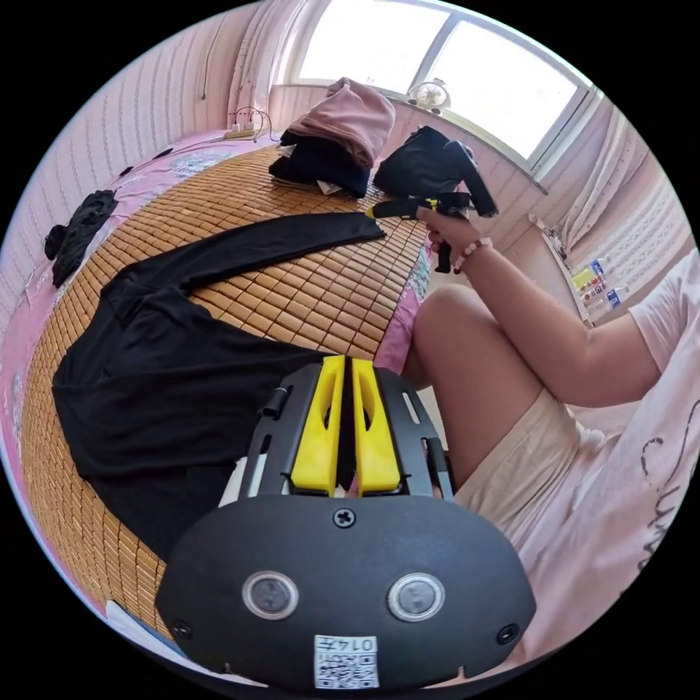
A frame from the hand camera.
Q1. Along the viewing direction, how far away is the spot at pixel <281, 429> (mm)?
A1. 74 millimetres

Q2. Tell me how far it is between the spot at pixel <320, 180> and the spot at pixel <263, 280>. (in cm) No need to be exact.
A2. 31 centimetres

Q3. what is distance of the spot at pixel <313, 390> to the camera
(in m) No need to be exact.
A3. 0.09 metres

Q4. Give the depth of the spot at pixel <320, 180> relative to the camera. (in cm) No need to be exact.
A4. 37 centimetres

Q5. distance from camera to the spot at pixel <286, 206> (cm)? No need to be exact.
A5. 36 centimetres

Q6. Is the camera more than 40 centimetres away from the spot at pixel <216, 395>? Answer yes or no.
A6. no

